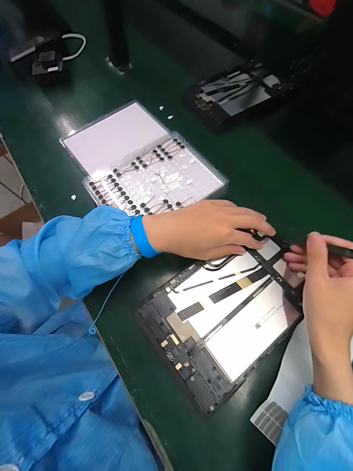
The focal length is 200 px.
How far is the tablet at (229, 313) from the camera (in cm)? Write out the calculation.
Endpoints: (153, 343), (287, 245)
Physical span ~ 23.6 cm
Apparent span = sqrt((287 - 153)**2 + (343 - 245)**2) = 166 px
Depth = focal length * physical span / apparent span = 200 * 23.6 / 166 = 28.4 cm
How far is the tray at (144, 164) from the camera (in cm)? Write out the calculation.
Endpoints: (90, 197), (189, 143)
Physical span ~ 21.0 cm
Apparent span = sqrt((189 - 90)**2 + (197 - 143)**2) = 113 px
Depth = focal length * physical span / apparent span = 200 * 21.0 / 113 = 37.2 cm
